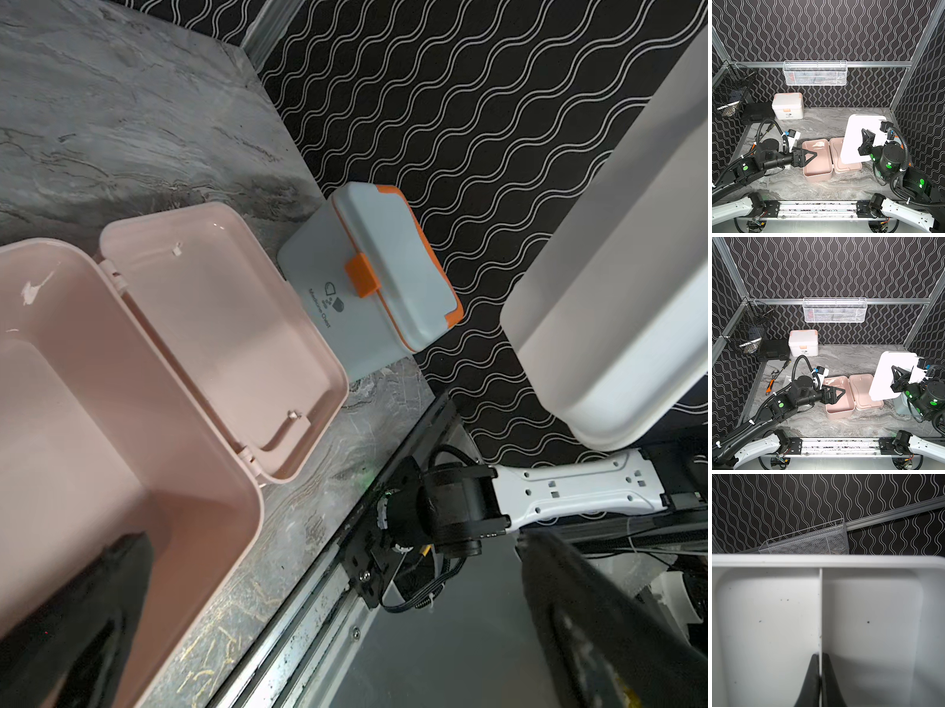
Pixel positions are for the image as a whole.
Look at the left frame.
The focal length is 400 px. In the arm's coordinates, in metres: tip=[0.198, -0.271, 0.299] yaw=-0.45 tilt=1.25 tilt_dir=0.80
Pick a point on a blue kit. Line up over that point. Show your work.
Blue kit: at (372, 270)
Going straight down, the gripper lands at: (40, 622)
Gap right in the image ≈ 0.183 m
Gap up in the image ≈ 0.329 m
Image right, in the arm's axes = (cos(yaw), sin(yaw)) = (cos(-0.45), sin(-0.45)) = (0.900, -0.435)
Image up, in the arm's axes = (-sin(yaw), cos(yaw)) = (0.435, 0.900)
Move = gap right * image right + gap up * image up = 0.183 * (0.900, -0.435) + 0.329 * (0.435, 0.900) = (0.308, 0.216) m
Target = tip + move = (0.198, -0.271) + (0.308, 0.216) = (0.506, -0.055) m
Distance to move = sqrt(0.308^2 + 0.216^2) = 0.376 m
Lined up to begin with (within 0.02 m)? 0.376 >= 0.02, so no
